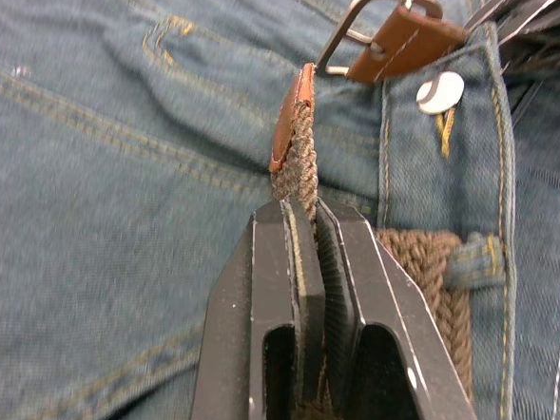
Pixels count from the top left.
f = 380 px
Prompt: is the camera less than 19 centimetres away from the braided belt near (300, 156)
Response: Yes.

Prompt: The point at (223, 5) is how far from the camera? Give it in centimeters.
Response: 20.9 centimetres.

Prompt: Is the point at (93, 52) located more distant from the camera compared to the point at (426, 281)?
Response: Yes.

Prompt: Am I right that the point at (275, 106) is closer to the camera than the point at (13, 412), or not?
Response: No.

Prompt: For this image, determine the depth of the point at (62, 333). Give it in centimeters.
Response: 10.5 centimetres.

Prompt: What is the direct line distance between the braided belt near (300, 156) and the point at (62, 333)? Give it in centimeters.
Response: 8.3 centimetres.

